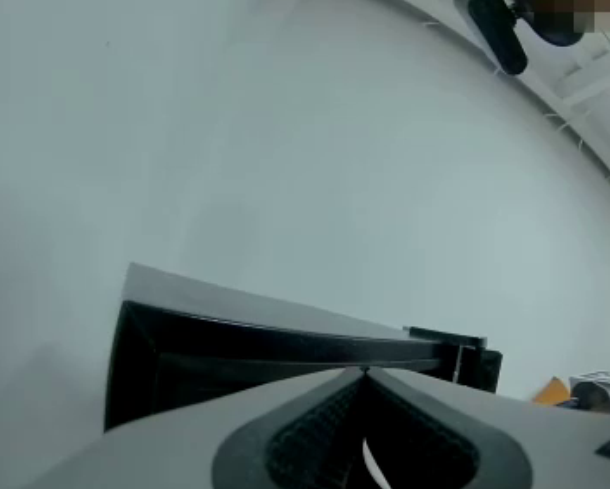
Relative to the camera, the surface at [327, 25] sits at a depth of 1.074 m.
Relative to the camera, the surface at [367, 140] sits at a depth of 1.036 m.
Relative to the camera, the surface at [325, 28] sits at a depth of 1.071 m.
Relative to the camera, the surface at [529, 192] sits at a depth of 1.170 m.
